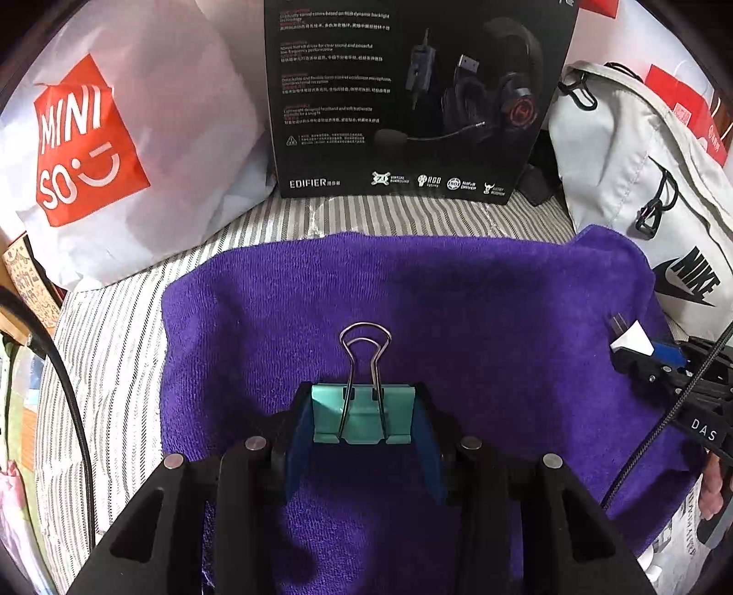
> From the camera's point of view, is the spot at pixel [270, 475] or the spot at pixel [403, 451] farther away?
the spot at pixel [403, 451]
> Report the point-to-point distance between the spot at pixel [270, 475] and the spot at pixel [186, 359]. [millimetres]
~66 millimeters
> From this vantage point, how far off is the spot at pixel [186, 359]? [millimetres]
~101 millimeters
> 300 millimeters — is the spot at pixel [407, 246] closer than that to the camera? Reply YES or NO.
YES
